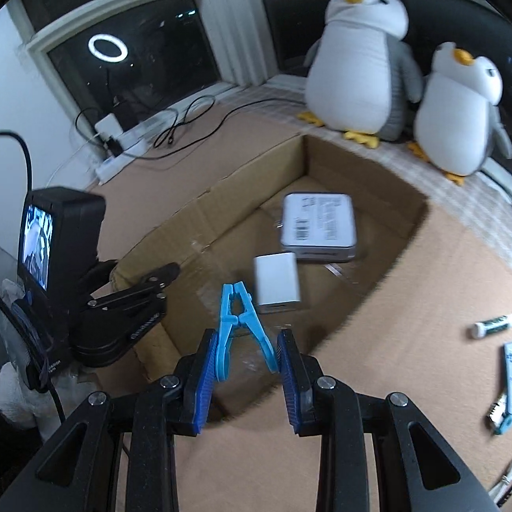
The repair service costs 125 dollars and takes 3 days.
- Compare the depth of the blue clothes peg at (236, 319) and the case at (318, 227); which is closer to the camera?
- the blue clothes peg
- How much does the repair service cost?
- 125 dollars
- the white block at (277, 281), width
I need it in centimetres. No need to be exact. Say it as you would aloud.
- four centimetres
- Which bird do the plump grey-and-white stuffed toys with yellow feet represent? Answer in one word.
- Penguin
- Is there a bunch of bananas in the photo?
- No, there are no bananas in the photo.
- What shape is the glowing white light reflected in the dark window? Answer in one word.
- Ring
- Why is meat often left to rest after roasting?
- Resting helps the meat keep its juices when it is cut.
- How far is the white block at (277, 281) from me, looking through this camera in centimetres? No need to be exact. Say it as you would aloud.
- twenty centimetres
